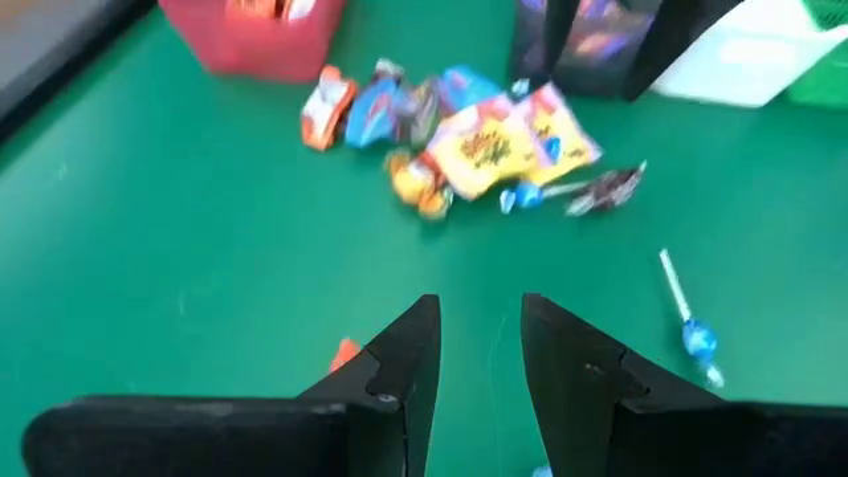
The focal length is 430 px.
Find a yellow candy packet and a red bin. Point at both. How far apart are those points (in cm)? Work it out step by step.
Yellow candy packet: pixel (573, 150), depth: about 35.6 cm
Red bin: pixel (269, 48), depth: about 36.1 cm
Gap in the image plane: about 26.9 cm
Depth gap = 36.1 - 35.6 = 0.5 cm
Total distance = sqrt(gap in the image plane^2 + depth gap^2) = sqrt(26.9^2 + 0.5^2) = 26.9 cm
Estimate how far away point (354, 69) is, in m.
0.406
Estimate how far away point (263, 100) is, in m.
0.380
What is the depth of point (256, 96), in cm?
38.1
